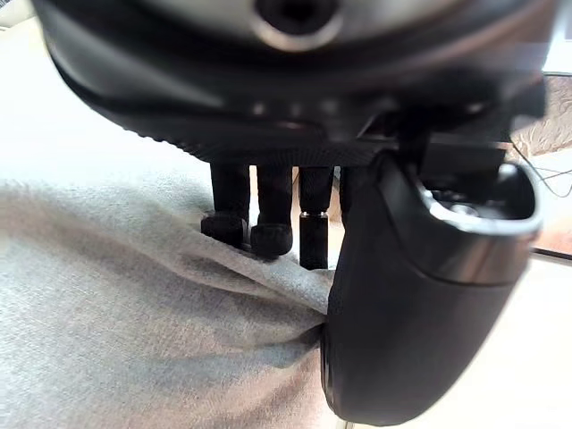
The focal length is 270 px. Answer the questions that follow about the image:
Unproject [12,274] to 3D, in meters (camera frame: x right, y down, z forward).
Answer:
(-0.089, 0.014, 0.081)

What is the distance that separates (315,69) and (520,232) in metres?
0.04

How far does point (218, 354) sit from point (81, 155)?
0.09 meters

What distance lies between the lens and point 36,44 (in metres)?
0.16

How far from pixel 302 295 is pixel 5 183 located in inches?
4.07

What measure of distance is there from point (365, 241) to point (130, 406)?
0.271ft

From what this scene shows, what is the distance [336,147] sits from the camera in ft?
0.20

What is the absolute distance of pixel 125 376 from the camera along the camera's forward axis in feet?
0.26

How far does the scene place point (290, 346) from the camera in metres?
0.10

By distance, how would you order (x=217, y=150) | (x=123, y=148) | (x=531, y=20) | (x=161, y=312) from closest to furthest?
(x=531, y=20) < (x=217, y=150) < (x=161, y=312) < (x=123, y=148)

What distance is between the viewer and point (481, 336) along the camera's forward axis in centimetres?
5.5

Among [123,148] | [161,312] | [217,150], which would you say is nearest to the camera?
[217,150]

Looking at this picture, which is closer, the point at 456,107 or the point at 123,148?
the point at 456,107

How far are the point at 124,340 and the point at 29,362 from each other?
0.078 ft

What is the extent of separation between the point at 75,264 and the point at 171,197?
3.8 centimetres

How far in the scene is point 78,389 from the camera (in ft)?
0.24

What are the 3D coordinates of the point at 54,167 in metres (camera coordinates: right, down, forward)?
(-0.085, -0.021, 0.092)

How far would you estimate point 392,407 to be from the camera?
2.65 inches

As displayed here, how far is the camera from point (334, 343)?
72mm

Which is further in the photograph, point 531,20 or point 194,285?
point 194,285

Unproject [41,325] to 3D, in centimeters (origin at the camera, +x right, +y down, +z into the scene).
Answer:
(-7.6, 2.9, 7.7)

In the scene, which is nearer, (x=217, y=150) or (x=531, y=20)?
(x=531, y=20)

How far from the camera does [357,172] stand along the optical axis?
0.280 ft
